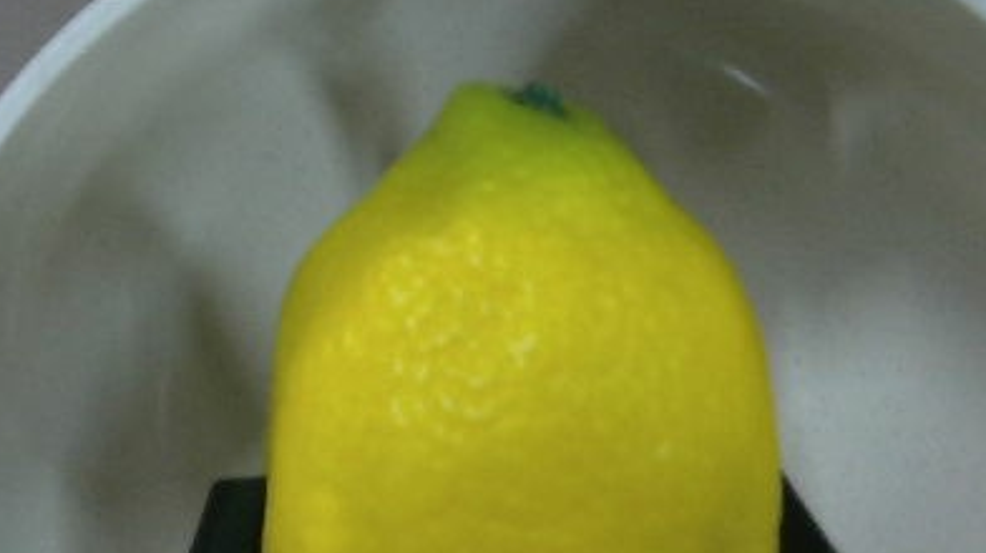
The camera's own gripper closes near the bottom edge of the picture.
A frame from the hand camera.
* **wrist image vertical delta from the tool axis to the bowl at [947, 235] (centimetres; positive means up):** 4
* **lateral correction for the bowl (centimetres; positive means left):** -6
